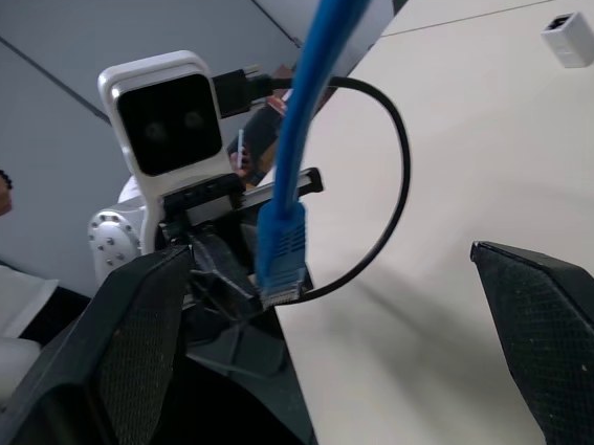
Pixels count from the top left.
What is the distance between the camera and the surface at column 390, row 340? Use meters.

0.279 m

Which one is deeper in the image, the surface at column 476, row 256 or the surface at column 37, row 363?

the surface at column 476, row 256

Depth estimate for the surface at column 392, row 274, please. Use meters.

0.314 m

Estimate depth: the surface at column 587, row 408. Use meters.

0.064 m

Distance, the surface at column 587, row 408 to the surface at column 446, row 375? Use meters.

0.183 m

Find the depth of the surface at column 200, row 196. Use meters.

0.183 m

